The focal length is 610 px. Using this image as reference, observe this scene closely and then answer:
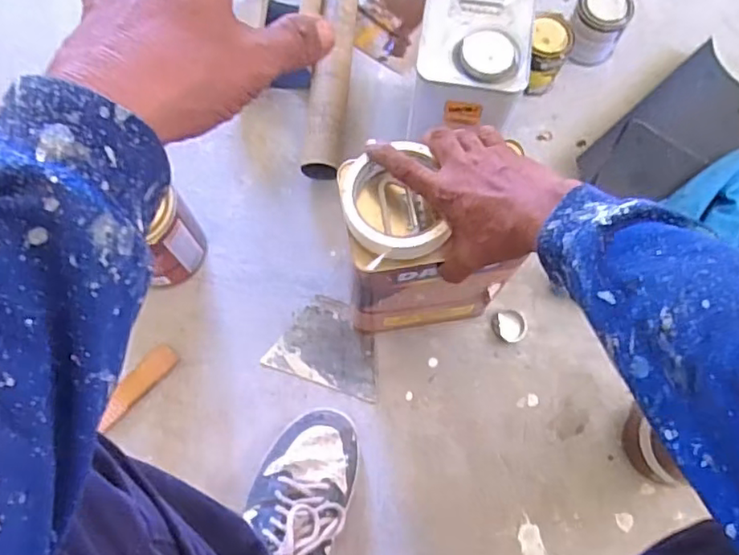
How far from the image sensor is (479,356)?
2.455ft

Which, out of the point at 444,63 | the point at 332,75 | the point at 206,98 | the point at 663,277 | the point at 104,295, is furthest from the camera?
the point at 332,75

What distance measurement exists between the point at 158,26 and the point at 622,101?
0.78 meters

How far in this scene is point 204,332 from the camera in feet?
2.53

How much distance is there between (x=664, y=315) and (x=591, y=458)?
453 millimetres

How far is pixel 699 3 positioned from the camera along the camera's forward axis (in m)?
0.93

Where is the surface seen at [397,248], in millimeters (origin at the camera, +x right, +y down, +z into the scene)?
(22, -24, 494)

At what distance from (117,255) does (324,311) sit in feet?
1.82

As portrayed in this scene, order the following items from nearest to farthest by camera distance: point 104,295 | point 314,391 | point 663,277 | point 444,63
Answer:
point 104,295 < point 663,277 < point 444,63 < point 314,391

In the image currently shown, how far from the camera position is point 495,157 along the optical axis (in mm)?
479

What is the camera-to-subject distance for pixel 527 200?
1.431 feet

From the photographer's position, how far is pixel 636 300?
34.5 centimetres

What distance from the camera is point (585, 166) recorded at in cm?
81.6

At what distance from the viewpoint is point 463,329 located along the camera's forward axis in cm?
75.4

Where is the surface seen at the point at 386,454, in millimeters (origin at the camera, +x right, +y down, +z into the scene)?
(20, 209, 721)

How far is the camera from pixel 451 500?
71.4cm

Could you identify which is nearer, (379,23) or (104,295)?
(104,295)

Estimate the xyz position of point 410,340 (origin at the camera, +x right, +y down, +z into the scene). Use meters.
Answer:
(0.050, 0.078, 0.757)

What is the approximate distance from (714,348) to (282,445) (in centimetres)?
49.6

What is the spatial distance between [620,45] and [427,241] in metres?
0.61

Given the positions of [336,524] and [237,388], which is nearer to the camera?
[336,524]

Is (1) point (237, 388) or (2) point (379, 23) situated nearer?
(1) point (237, 388)

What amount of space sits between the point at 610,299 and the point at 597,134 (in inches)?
21.88
